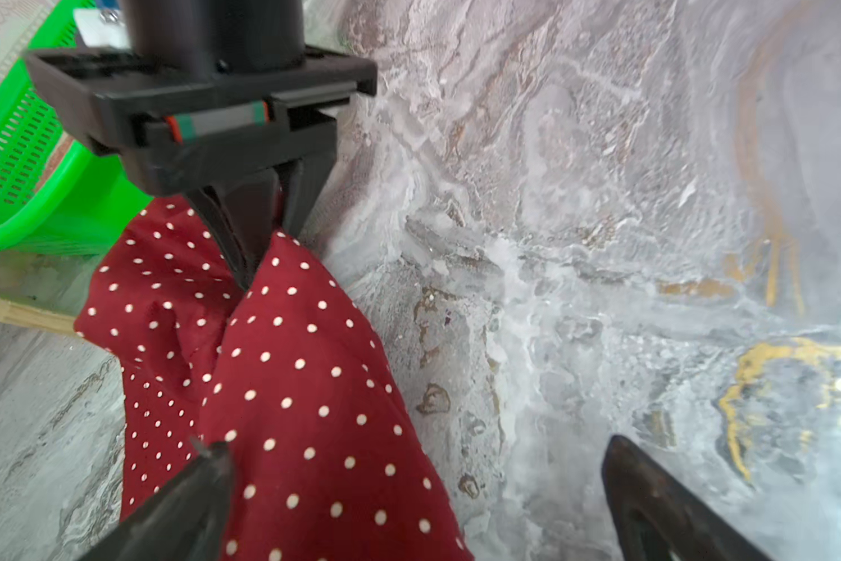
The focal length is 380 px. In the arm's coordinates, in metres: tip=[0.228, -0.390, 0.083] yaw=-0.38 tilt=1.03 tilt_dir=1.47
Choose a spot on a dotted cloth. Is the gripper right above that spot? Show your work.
Dotted cloth: pixel (260, 370)
Spot straight below the gripper: (494, 458)
Gap right in the picture ~ -0.050 m
Gap up in the picture ~ 0.022 m
Picture right, in the arm's axes = (cos(yaw), sin(yaw)) = (cos(-0.38), sin(-0.38)) = (0.929, -0.371)
Picture up, in the arm's axes = (-sin(yaw), cos(yaw)) = (0.371, 0.929)
Move = gap right * picture right + gap up * picture up = -0.050 * (0.929, -0.371) + 0.022 * (0.371, 0.929) = (-0.038, 0.039) m
New position = tip + move = (0.228, -0.390) + (-0.038, 0.039) = (0.190, -0.351) m
Length of the move = sqrt((-0.038)**2 + 0.039**2) = 0.054 m
Lined up (within 0.02 m)? 0.054 >= 0.02, so no
